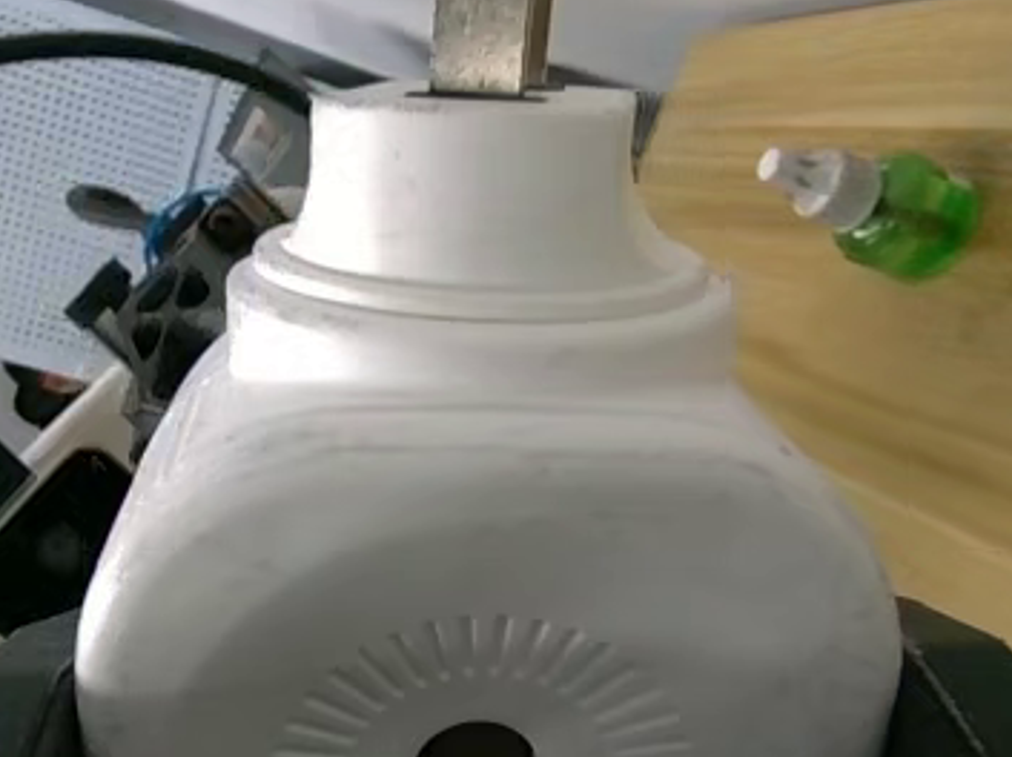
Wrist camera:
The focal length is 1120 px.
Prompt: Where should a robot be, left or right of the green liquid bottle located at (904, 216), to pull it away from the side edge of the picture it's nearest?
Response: left

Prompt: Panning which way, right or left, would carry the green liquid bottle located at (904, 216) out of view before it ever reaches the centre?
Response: left

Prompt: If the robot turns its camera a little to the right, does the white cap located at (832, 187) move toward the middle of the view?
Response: yes

